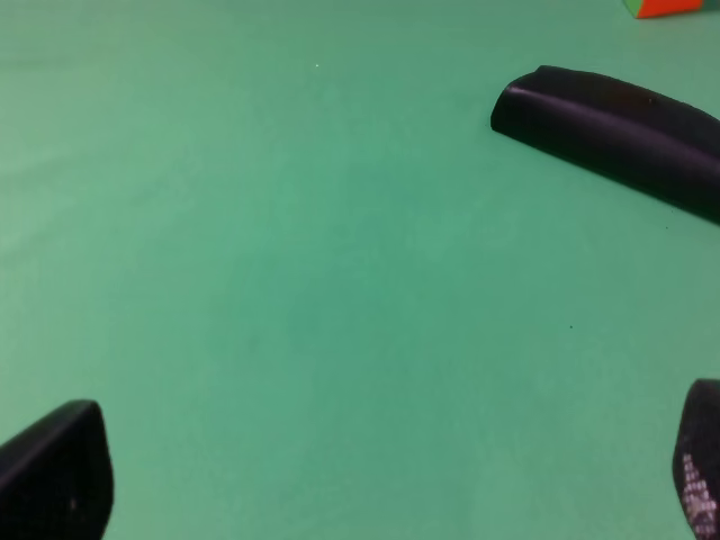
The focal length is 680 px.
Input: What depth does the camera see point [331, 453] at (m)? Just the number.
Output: 0.347
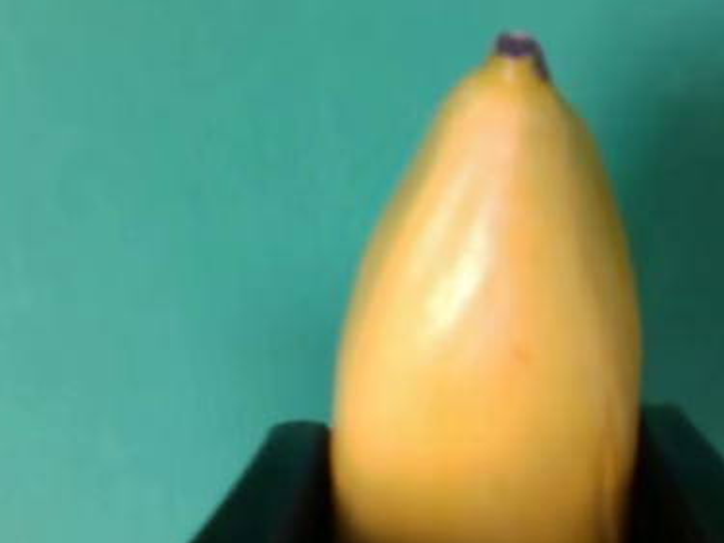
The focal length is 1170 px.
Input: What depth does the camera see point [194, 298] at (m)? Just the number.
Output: 0.252
